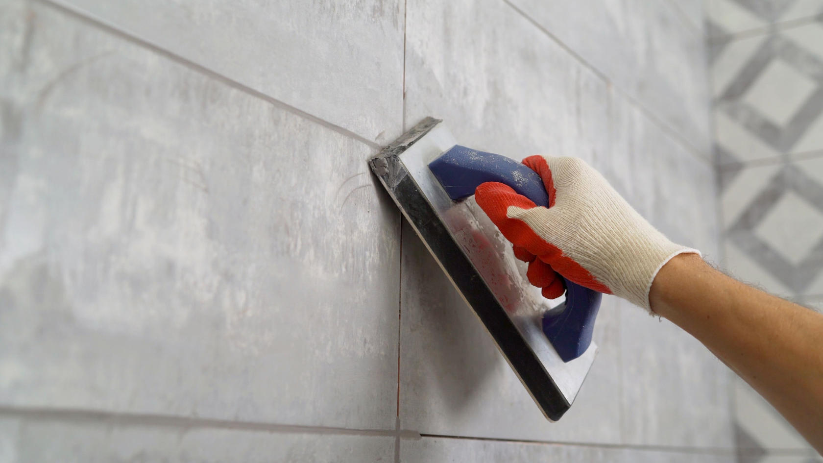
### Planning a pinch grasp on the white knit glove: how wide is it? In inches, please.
3.9

